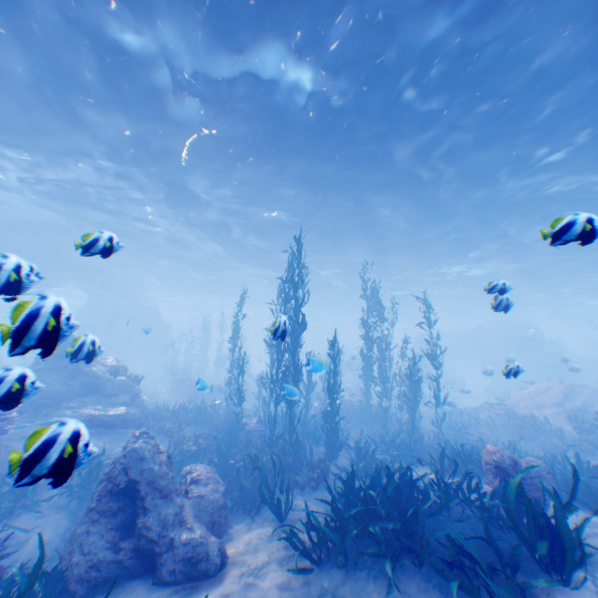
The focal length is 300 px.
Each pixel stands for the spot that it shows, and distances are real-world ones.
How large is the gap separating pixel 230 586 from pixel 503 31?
13725 millimetres

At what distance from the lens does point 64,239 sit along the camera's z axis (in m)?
25.6

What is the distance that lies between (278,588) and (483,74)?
535 inches

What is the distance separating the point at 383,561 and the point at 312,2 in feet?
39.8

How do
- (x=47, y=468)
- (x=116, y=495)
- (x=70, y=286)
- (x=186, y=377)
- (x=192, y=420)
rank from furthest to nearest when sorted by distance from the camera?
(x=70, y=286) → (x=186, y=377) → (x=192, y=420) → (x=116, y=495) → (x=47, y=468)

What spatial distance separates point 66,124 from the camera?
12227 millimetres

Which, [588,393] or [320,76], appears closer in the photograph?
[320,76]

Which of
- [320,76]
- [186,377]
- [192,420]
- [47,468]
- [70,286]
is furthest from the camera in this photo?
[70,286]

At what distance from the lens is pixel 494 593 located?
3.94 metres

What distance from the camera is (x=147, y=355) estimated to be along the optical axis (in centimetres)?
3647

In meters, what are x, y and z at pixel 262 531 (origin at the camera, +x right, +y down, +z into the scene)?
(-0.80, 5.03, 6.47)

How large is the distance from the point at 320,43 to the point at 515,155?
30.9ft

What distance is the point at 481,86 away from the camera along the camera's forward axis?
953cm

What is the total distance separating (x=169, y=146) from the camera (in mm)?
13156

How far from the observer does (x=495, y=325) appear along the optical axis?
115 ft

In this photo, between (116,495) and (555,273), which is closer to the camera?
(116,495)

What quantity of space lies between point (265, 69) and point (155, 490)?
11.6 m

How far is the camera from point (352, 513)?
6211 mm

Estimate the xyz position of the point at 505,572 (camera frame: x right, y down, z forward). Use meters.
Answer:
(2.80, 3.70, 4.05)

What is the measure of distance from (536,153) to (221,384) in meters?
21.1

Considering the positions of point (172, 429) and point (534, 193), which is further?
point (534, 193)

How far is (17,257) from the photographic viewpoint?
11.7 ft

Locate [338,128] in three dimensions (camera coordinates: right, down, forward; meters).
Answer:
(1.54, -6.61, 11.59)
